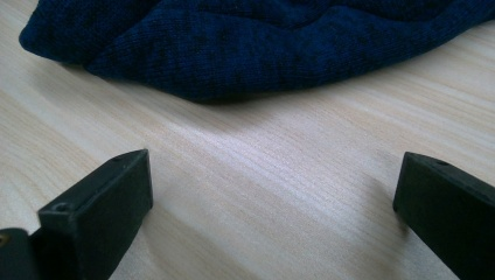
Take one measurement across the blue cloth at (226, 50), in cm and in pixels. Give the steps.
Physical size: about 19.5 cm
Edge pixels: (27, 50), (430, 50)
Size in pixels = 430 - 27 = 403 px
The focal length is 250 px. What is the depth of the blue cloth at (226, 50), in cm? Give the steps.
Depth = focal length * physical size / size in pixels = 250 * 19.5 / 403 = 12.1 cm
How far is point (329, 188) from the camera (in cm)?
10.3
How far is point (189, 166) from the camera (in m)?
0.107
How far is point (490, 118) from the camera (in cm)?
11.7
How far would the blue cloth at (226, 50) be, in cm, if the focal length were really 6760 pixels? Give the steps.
Depth = focal length * physical size / size in pixels = 6760 * 19.5 / 403 = 327.1 cm
